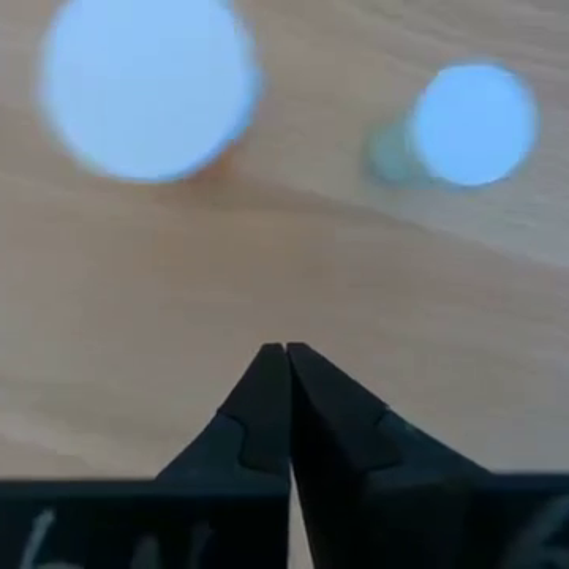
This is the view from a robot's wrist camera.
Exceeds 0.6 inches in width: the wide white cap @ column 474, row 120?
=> Yes
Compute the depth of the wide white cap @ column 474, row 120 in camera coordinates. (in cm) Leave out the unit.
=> 11
